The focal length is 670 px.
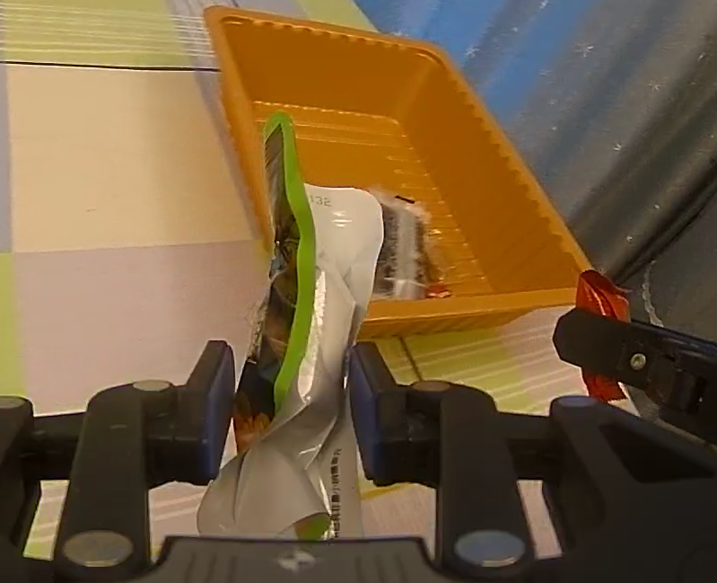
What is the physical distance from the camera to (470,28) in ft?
3.575

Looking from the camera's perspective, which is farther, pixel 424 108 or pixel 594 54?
pixel 594 54

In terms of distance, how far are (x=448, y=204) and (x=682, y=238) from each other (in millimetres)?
1017

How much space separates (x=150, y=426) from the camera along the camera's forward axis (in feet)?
0.325

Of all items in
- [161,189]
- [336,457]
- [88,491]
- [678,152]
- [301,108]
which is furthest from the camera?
[678,152]

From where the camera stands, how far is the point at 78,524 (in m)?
0.066

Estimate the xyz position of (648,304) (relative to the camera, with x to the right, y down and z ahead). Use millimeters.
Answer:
(615, 42, 1335)

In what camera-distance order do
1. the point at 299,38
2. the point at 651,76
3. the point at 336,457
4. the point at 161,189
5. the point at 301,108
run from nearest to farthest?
the point at 336,457 → the point at 161,189 → the point at 299,38 → the point at 301,108 → the point at 651,76

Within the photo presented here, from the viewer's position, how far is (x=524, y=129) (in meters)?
1.270

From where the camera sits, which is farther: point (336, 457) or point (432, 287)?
point (432, 287)

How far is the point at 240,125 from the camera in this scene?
0.377 metres

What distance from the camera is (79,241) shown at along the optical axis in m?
0.358

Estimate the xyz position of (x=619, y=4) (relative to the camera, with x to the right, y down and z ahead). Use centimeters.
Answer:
(47.7, -49.0, 105.2)

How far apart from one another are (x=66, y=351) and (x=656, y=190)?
1.344 m

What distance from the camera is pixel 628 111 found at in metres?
1.148

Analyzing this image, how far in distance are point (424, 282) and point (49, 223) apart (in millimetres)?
223

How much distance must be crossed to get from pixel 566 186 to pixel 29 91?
109.7 cm

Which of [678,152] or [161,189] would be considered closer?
[161,189]

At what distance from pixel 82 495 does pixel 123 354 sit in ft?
0.889

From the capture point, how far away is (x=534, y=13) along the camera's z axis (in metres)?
1.071

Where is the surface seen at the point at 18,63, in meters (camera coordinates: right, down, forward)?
(-0.245, -0.160, 0.420)

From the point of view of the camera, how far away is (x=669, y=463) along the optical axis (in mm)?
83

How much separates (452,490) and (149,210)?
1.159 feet
